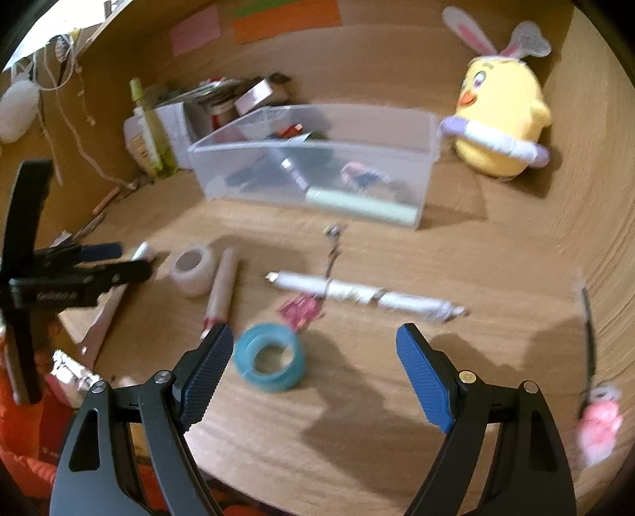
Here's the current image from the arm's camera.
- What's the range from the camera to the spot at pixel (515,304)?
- About 13.7 cm
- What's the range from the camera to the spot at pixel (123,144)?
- About 38.4 cm
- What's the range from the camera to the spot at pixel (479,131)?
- About 19.2 cm
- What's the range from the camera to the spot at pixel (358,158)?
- About 17.4 cm
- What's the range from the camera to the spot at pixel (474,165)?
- About 25.1 cm
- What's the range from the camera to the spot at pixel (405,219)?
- About 20.1 cm
